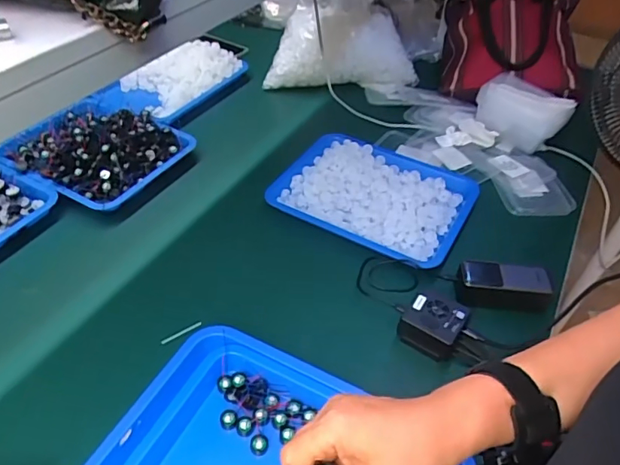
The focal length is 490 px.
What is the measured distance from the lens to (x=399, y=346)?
2.316 feet

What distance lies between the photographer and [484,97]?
982 millimetres

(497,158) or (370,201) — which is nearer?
(370,201)

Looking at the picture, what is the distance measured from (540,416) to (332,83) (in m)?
0.899

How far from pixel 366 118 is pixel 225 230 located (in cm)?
37.4

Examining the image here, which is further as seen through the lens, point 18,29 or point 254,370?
point 254,370

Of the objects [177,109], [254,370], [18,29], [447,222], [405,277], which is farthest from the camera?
[177,109]

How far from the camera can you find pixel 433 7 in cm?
127.8

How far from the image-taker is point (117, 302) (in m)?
0.836

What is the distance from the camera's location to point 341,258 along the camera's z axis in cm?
89.2

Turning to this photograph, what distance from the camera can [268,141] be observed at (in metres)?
1.038

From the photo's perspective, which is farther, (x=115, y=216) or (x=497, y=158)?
(x=497, y=158)

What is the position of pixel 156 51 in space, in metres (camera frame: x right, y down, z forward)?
(-0.140, -0.165, 0.441)

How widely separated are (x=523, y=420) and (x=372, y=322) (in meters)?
0.432

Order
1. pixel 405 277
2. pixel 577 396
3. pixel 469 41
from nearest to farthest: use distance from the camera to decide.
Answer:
pixel 577 396
pixel 405 277
pixel 469 41

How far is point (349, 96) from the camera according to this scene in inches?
41.30

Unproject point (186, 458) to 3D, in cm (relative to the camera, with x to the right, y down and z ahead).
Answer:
(-14.4, 26.2, 56.7)

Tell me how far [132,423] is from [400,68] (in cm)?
89.0

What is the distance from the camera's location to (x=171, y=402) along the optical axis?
60.2cm

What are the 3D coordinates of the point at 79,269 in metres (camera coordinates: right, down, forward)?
(-0.383, 0.062, 0.805)

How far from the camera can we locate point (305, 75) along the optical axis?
1.065 meters

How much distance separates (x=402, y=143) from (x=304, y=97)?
0.801ft

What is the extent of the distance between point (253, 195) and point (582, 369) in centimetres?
75.5
